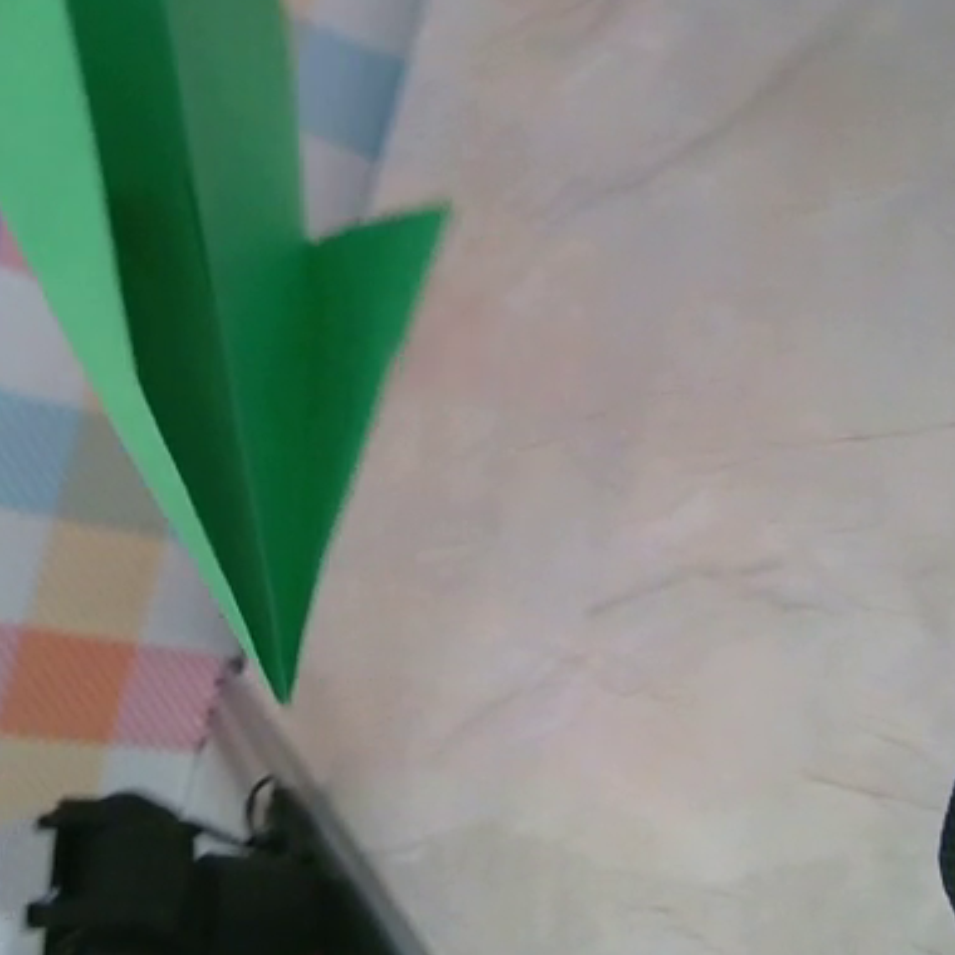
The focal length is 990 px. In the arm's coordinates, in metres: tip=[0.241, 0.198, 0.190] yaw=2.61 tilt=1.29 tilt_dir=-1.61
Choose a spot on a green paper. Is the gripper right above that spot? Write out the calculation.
Green paper: pixel (111, 61)
Spot straight below the gripper: right of the image
Offset right in the image: about -0.030 m
Offset up in the image: about 0.114 m
Image right, in the arm's axes = (cos(yaw), sin(yaw)) = (cos(2.61), sin(2.61)) = (-0.862, 0.507)
Image up, in the arm's axes = (-sin(yaw), cos(yaw)) = (-0.507, -0.862)
Move = offset right * image right + offset up * image up = -0.030 * (-0.862, 0.507) + 0.114 * (-0.507, -0.862) = (-0.032, -0.113) m
New position = tip + move = (0.241, 0.198) + (-0.032, -0.113) = (0.209, 0.085) m
Length of the move = sqrt((-0.032)^2 + (-0.113)^2) = 0.117 m
Lined up (within 0.02 m)? 0.117 >= 0.02, so no
